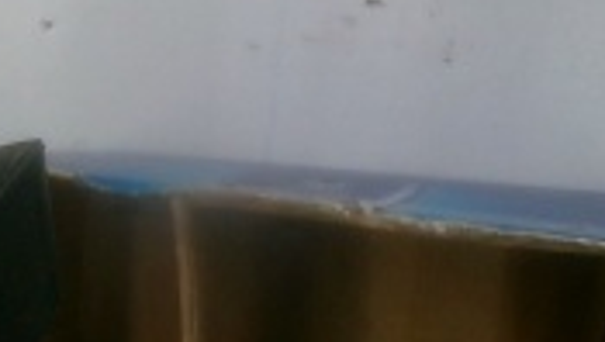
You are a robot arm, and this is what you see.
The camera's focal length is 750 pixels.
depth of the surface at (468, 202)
11.4 inches.

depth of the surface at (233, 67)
13.6 inches.

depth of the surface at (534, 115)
12.9 inches.

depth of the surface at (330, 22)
13.3 inches.

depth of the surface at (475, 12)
12.9 inches.

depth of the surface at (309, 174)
13.1 inches.

